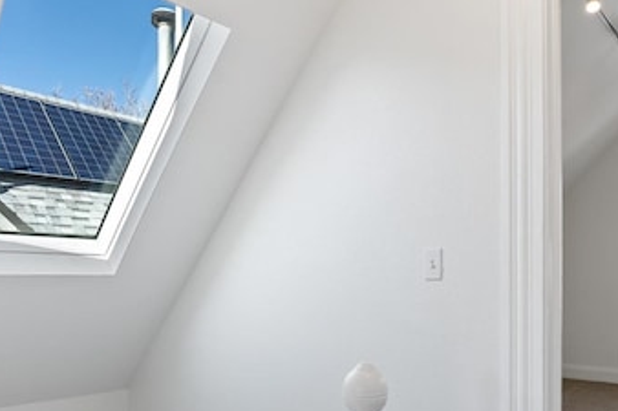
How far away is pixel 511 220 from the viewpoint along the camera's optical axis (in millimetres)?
1687

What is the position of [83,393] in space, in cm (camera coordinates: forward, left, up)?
(313, 124, -105)

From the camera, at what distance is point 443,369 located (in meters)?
1.86

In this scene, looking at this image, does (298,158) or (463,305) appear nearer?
(463,305)

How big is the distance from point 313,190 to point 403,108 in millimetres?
532

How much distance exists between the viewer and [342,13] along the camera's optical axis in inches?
93.4

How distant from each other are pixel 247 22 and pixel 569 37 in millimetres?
1933

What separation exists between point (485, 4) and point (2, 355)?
8.23ft

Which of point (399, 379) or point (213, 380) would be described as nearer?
point (399, 379)

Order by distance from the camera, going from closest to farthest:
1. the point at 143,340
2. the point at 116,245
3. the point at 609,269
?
the point at 116,245, the point at 143,340, the point at 609,269

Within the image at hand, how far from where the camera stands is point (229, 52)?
2.32 m

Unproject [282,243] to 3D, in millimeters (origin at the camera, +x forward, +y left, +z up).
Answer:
(2498, 110, -176)

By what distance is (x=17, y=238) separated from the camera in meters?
2.47

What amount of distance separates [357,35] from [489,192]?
0.90m

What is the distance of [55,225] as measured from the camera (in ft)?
8.41

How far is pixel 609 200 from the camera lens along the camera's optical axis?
4887 mm

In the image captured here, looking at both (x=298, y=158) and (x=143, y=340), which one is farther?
(x=143, y=340)

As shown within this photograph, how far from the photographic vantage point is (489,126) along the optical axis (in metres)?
1.80

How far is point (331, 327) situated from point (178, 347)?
115 centimetres

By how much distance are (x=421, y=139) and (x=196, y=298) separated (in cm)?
155

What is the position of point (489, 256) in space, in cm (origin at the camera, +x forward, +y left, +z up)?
(176, -58, -17)

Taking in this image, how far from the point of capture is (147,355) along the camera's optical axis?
3234mm

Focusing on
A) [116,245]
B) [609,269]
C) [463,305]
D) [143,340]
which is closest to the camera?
[463,305]
